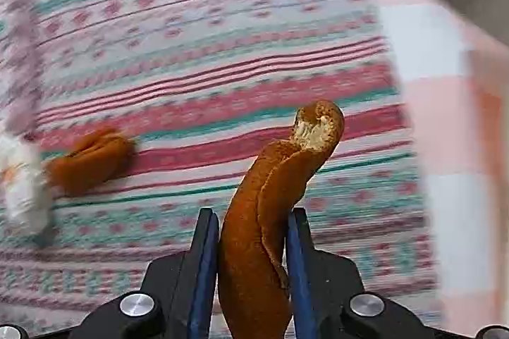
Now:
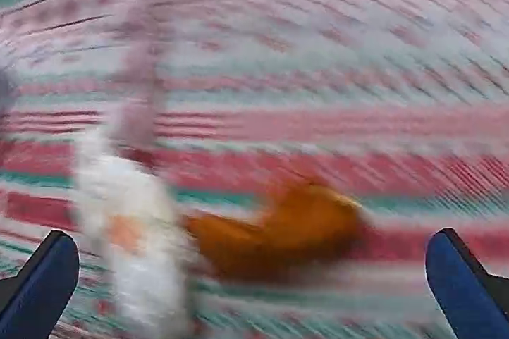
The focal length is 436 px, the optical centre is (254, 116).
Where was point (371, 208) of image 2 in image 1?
[141, 140]
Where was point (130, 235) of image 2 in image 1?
[10, 175]
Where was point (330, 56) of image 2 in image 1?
[128, 56]
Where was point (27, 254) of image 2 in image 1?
out of view
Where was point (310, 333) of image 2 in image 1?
[113, 221]
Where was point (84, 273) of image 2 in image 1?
out of view
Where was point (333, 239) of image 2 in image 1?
[116, 159]
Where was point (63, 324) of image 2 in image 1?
out of view
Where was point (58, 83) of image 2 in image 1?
out of view
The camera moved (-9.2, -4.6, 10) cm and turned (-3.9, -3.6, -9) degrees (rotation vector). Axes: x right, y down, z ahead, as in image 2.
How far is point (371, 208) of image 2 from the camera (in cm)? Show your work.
Same point in image 1: (141, 140)
Lens distortion: too large to triangulate
Depth: about 15.5 cm
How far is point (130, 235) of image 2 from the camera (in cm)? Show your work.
Same point in image 1: (10, 175)
Lens distortion: too large to triangulate
Depth: about 14.6 cm
